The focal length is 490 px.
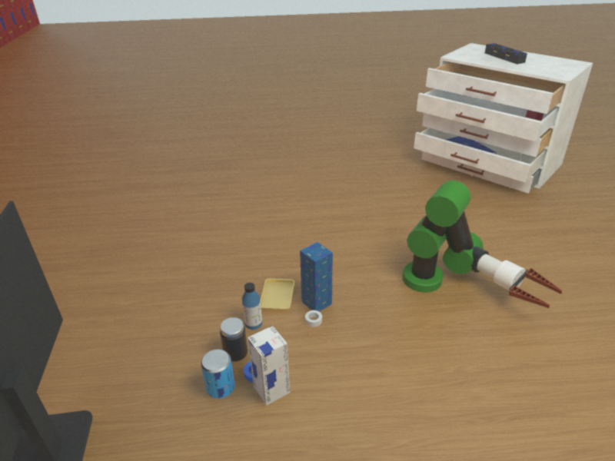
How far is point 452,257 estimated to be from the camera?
1.568m

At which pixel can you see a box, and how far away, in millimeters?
(269, 364), 1171 millimeters

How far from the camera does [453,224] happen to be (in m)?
1.445

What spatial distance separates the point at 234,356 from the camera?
134.2 cm

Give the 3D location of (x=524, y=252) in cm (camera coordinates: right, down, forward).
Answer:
(76.8, 7.8, 174.1)

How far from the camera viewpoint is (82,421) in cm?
120.6

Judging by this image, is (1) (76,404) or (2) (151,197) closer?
(1) (76,404)

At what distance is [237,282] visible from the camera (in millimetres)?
1638

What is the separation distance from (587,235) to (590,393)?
0.757m

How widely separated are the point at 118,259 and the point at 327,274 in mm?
793

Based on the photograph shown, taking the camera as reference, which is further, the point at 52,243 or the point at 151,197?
the point at 151,197

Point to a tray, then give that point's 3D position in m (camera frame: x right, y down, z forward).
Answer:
(277,295), at (-0.097, 0.208, 1.577)

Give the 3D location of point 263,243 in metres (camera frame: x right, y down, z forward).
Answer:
(-0.163, 0.050, 1.813)

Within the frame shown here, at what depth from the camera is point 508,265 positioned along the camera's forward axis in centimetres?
147.0

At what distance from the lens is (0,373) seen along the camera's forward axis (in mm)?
971

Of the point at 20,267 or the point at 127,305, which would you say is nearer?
the point at 20,267

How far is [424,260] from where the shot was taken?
1.536 meters

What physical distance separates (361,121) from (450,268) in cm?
137.0

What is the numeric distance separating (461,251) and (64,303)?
4.157 feet

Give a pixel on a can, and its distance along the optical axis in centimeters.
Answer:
(217,373), 120.5 centimeters
